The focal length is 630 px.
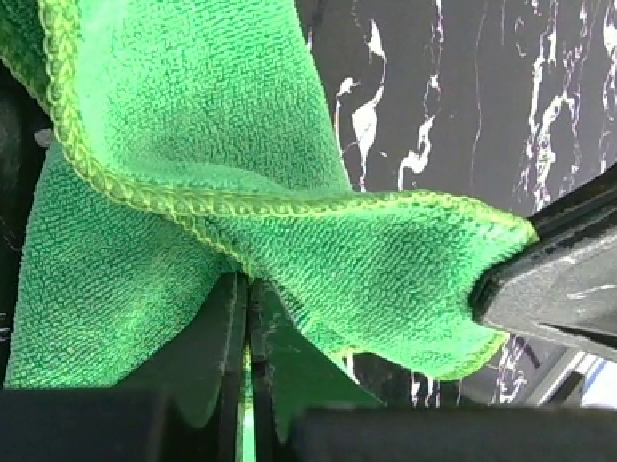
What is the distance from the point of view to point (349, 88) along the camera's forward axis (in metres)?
0.213

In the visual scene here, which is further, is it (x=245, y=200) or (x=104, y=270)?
(x=104, y=270)

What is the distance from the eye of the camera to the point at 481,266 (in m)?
0.128

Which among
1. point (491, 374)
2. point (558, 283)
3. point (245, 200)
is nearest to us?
point (245, 200)

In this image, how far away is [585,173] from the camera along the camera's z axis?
0.427 m

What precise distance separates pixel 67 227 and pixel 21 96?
0.030 meters

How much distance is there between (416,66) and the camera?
24.0cm

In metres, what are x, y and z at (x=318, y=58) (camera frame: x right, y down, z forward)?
(0.003, -0.054, 0.196)

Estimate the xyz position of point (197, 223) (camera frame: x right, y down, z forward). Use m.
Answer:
(-0.023, -0.002, 0.128)

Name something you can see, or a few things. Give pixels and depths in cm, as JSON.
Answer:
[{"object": "green towel", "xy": [178, 67], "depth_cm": 12.4}]

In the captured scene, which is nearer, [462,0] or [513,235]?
[513,235]

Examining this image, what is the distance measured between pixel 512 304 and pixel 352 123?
0.107m

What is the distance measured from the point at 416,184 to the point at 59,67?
191 mm

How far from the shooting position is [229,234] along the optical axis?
12.4 centimetres

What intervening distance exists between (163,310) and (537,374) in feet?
1.302

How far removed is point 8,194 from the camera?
0.133 meters

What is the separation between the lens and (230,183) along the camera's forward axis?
0.422 feet

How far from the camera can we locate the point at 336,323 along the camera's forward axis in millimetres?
136
